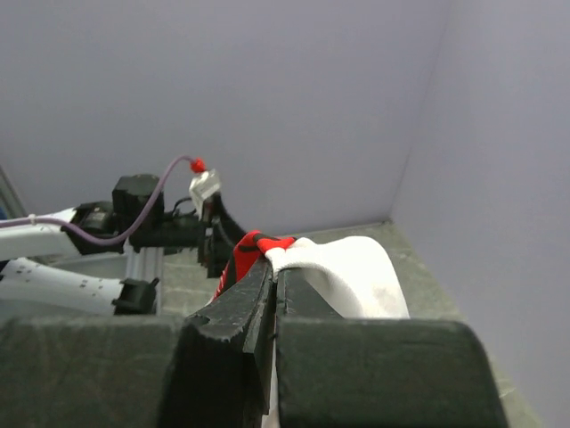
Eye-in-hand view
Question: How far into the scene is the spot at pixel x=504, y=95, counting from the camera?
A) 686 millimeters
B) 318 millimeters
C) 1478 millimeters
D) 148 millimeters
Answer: A)

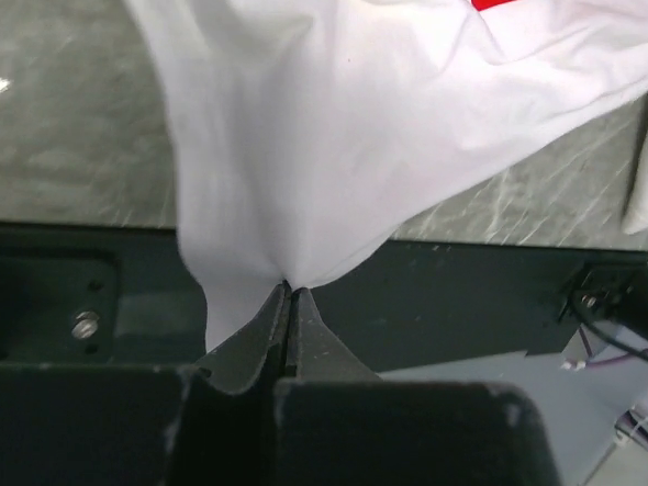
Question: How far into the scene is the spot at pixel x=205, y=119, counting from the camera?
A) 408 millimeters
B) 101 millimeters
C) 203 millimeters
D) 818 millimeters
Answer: C)

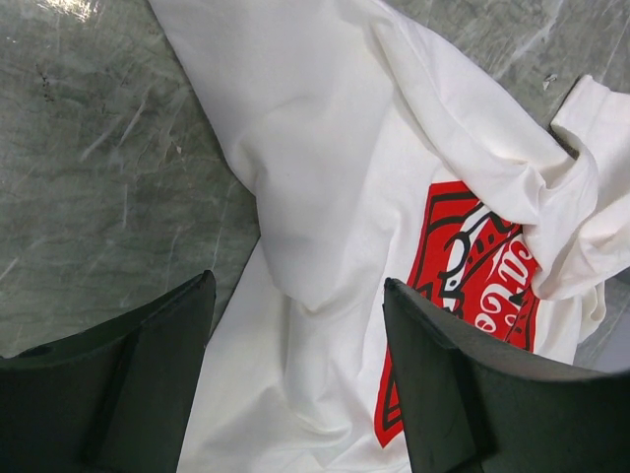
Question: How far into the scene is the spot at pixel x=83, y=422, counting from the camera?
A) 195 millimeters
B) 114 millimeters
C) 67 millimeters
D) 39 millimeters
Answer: C)

